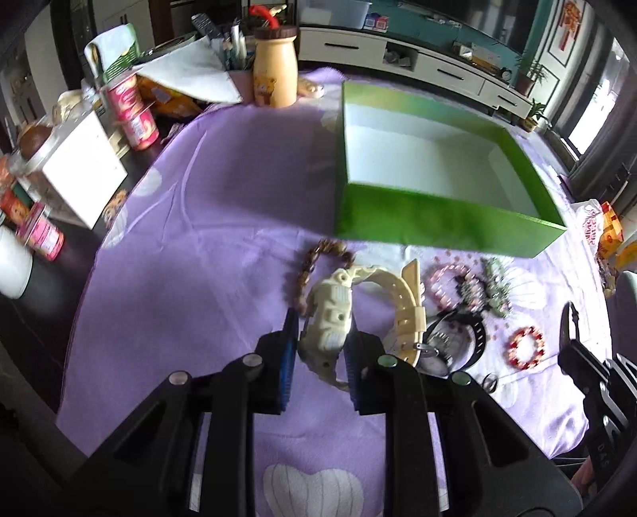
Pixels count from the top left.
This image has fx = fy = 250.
Q1. Assess if point (405,61) is at a larger distance from the camera than point (197,428).
A1. yes

Q2. In three-dimensional space, how far apart are point (526,271) and point (263,210)?
A2. Estimated: 32.6 cm.

Q3. What's the spatial distance between point (500,185) and point (197,428)?
A3. They're about 43.8 cm apart.

Q4. Estimate the camera's range to point (449,166).
A4. Estimated at 30.1 cm.

Q5. Depth of point (500,185) from the viewer?
A5. About 29.8 cm from the camera.

Q6. how far is it point (247,182) to point (449,166)
A6. About 27.4 cm apart.

Q7. Is point (526,271) less than 10 cm from the camera?
A7. no

